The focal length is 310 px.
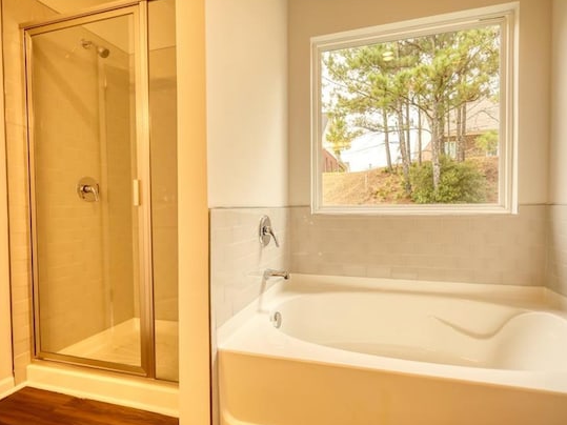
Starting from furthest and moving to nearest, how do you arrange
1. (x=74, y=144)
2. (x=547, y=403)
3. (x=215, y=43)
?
(x=74, y=144)
(x=215, y=43)
(x=547, y=403)

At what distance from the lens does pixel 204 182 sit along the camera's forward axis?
119cm

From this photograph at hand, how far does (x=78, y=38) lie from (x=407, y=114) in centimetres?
212

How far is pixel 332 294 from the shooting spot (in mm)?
2004

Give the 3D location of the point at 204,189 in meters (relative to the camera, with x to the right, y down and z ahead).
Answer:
(-0.30, -0.09, 1.19)

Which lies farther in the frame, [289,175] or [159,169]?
[289,175]

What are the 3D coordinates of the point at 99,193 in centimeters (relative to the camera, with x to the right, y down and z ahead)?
(-125, -13, 211)

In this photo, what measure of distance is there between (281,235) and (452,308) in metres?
1.12

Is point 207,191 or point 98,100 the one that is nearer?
point 207,191

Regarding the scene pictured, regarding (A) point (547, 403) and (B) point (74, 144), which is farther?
(B) point (74, 144)

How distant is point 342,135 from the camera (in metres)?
2.26

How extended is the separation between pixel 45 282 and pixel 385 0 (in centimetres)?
278

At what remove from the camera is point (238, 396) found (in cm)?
123

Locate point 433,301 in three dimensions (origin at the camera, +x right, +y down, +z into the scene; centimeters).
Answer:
(90, 53, 185)

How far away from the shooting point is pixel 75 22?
1737 mm

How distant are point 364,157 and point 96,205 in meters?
1.89

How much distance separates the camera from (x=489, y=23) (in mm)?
1947

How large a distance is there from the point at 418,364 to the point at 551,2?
6.91 ft

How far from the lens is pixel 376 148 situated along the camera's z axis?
220 centimetres

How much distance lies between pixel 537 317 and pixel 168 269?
195 cm

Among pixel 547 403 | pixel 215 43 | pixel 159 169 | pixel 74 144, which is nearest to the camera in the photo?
pixel 547 403

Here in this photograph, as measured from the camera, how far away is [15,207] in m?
1.73

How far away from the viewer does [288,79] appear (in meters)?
2.23
